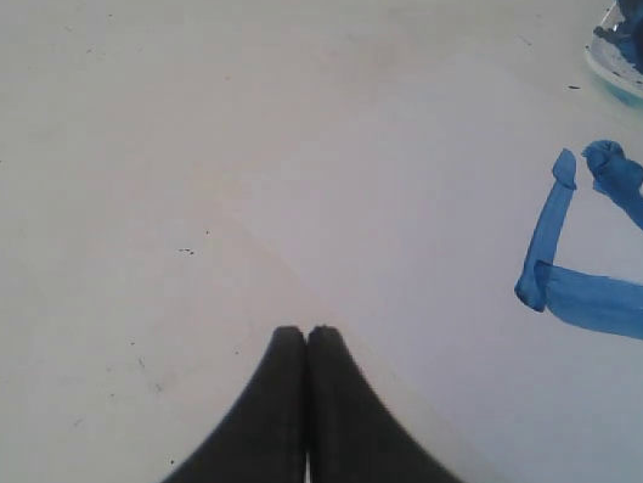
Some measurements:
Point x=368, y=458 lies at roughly 75 millimetres from the camera.
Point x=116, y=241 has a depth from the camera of 327 millimetres.
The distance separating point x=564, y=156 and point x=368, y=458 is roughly 307 millimetres.
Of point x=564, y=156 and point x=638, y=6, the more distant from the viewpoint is point x=638, y=6.
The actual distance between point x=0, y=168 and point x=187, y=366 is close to 213 millimetres.
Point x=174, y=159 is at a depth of 372 millimetres.
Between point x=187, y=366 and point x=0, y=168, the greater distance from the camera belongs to point x=0, y=168.
